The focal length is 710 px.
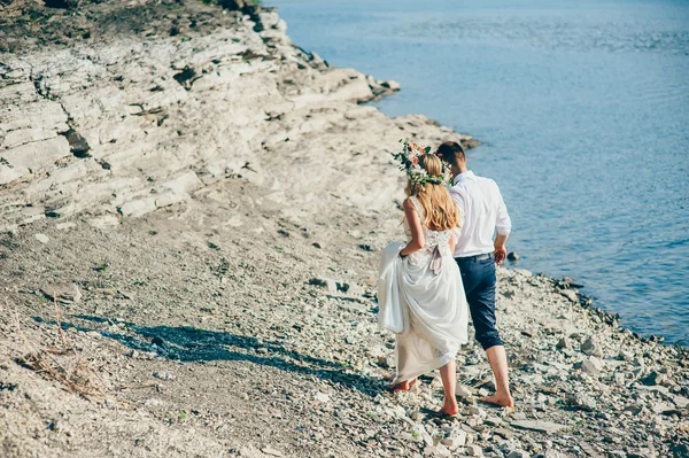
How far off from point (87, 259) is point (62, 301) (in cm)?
167

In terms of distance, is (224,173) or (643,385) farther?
(224,173)

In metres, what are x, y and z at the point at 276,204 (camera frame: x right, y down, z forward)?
(-1.39, -0.49, 14.35)

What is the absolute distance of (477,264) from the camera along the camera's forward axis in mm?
7160

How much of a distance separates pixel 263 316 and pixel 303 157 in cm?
788

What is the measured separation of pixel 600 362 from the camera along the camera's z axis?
30.5ft

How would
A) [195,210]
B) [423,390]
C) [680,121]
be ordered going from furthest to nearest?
[680,121], [195,210], [423,390]

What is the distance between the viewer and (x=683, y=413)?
7.97 m

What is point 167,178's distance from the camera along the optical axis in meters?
13.2

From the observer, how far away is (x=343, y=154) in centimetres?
1791

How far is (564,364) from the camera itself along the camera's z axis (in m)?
9.24

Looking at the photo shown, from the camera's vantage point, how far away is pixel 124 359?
7156 millimetres

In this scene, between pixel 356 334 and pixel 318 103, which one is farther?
pixel 318 103

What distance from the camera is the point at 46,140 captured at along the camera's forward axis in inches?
480

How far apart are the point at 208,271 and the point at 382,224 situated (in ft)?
17.0

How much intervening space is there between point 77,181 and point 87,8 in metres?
6.61

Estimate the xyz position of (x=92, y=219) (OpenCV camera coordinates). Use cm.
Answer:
(-409, -15, 1148)

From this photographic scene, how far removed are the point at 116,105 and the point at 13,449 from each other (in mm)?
9590

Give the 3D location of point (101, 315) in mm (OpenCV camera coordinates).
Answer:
(-2894, 1026, 8430)

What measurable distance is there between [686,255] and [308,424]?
432 inches

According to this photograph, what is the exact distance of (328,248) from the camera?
1314cm

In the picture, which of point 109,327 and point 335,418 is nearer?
point 335,418

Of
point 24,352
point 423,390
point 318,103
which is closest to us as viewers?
point 24,352
